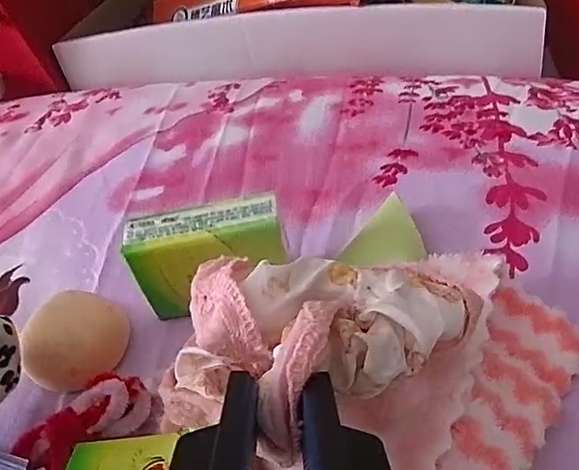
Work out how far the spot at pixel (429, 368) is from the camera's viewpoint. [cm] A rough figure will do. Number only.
15
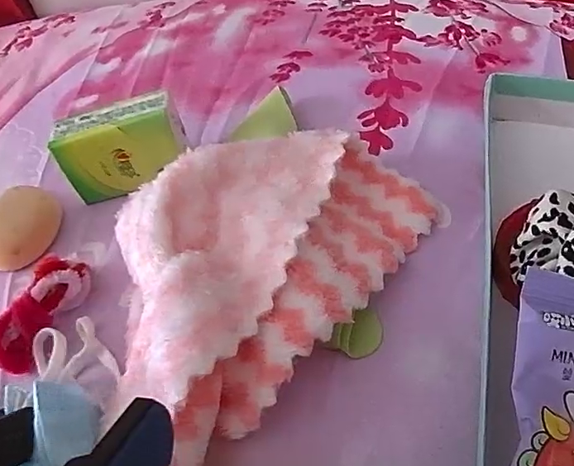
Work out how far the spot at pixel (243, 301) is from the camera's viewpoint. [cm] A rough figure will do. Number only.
18
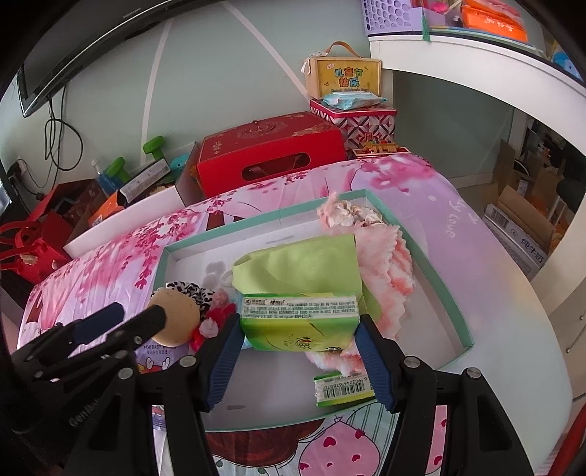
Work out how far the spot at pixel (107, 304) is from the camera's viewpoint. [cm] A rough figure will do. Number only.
26
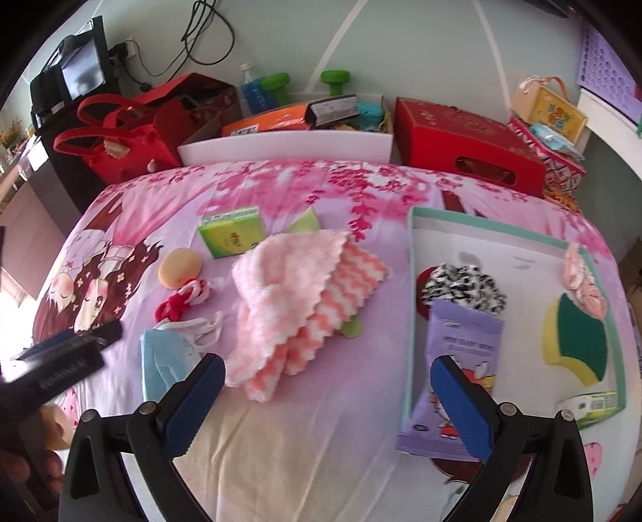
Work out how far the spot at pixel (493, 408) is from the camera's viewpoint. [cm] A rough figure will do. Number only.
6
